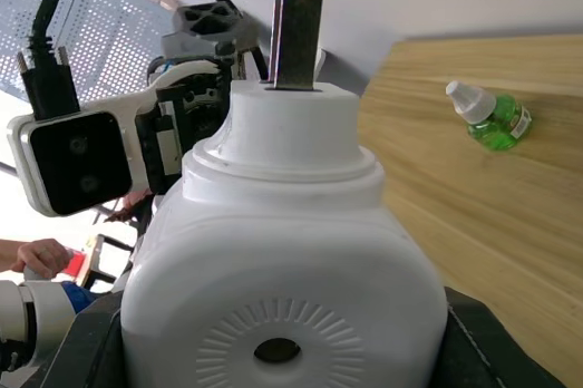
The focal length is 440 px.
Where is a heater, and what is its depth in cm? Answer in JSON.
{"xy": [280, 339], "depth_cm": 7.8}
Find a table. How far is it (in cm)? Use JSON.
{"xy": [499, 229], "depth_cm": 37.6}
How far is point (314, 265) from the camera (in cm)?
6.8
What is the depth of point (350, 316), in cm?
7.2
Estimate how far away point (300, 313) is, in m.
0.07
